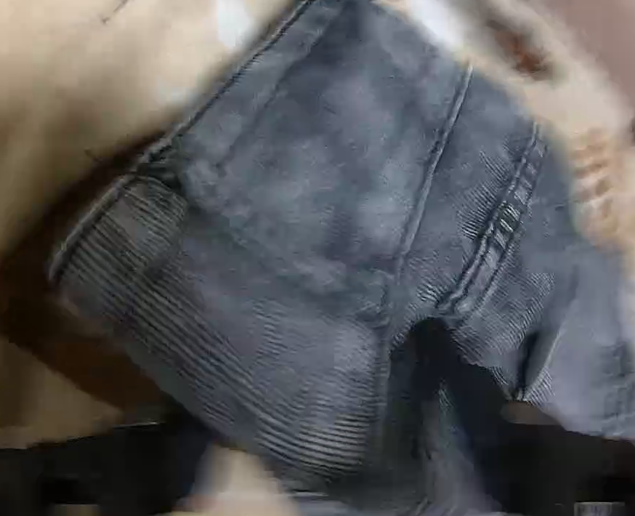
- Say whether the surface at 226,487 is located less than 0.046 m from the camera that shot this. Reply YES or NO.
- NO.
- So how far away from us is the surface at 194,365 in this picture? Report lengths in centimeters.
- About 8.4 cm.
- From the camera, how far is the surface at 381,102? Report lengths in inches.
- About 5.1 in.
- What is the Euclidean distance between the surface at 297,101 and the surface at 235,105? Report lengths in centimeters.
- About 1.9 cm.
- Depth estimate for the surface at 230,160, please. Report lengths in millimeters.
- About 103 mm.
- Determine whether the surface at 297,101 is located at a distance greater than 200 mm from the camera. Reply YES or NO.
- NO.
